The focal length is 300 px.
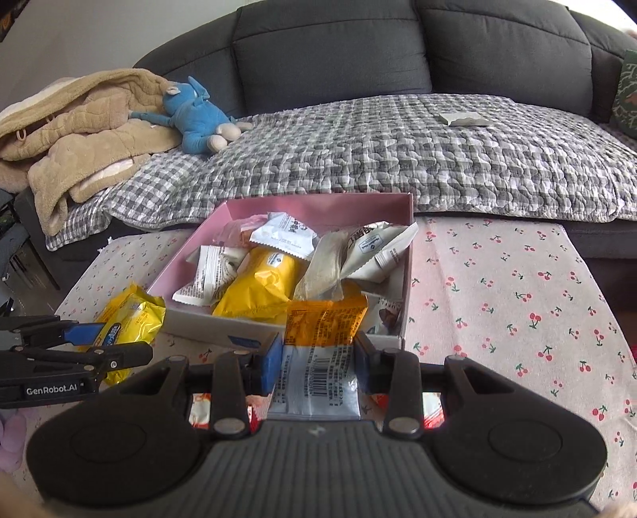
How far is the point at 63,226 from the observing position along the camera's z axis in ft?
1.970

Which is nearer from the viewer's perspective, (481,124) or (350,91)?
(481,124)

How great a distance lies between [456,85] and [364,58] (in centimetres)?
27.0

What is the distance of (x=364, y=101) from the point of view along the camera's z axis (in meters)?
0.665

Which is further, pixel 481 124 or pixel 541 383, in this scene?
pixel 481 124

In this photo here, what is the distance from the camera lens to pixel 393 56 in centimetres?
64.3

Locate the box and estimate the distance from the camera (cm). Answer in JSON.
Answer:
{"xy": [406, 279], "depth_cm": 22.6}

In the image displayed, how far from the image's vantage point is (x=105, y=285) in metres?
0.393

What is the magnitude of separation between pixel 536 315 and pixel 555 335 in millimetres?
28

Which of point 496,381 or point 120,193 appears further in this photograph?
point 120,193

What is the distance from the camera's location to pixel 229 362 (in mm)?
88

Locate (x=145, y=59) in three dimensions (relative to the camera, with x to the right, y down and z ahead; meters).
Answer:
(-0.698, -0.865, 0.828)

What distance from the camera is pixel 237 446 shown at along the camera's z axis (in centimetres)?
4.8

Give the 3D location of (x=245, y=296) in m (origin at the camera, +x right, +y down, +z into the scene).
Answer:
(-0.060, 0.022, 0.249)

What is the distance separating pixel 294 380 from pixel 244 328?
0.121 metres

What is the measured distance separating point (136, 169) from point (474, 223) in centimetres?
75.6

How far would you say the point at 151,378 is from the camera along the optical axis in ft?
0.246

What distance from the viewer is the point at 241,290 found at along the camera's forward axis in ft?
0.821
